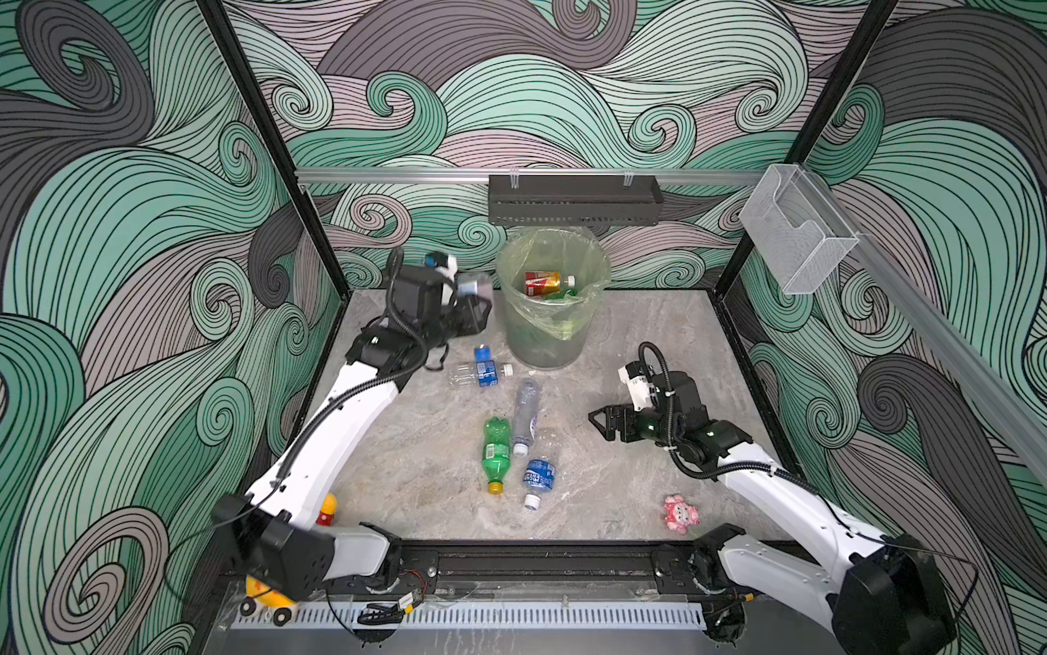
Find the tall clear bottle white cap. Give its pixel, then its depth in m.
(530, 397), 0.983 m
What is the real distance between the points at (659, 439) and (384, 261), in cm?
90.3
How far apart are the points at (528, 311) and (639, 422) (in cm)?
31.2
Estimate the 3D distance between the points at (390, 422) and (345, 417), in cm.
52.4
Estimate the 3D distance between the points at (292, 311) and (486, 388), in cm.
52.7
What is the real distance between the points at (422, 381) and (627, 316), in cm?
61.2
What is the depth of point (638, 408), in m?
0.734
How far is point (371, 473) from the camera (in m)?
0.885
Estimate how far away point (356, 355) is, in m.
0.498
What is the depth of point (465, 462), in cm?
89.0
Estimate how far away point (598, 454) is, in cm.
90.5
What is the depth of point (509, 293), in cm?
84.5
